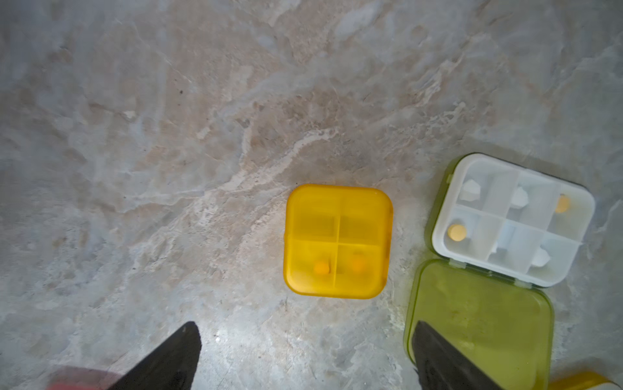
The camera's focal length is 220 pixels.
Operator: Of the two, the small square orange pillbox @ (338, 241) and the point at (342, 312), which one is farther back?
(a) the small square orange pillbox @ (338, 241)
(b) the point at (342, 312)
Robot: (b)
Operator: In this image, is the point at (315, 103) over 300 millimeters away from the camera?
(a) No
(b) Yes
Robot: (a)
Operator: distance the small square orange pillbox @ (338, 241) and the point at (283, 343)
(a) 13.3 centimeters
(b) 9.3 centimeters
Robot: (b)
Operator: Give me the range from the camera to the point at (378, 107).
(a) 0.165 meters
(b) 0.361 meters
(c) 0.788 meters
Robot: (a)
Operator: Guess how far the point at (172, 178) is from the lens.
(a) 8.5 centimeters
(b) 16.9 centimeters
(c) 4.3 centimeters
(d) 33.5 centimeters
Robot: (b)
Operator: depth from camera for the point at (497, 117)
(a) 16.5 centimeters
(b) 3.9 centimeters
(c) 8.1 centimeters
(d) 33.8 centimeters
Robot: (a)
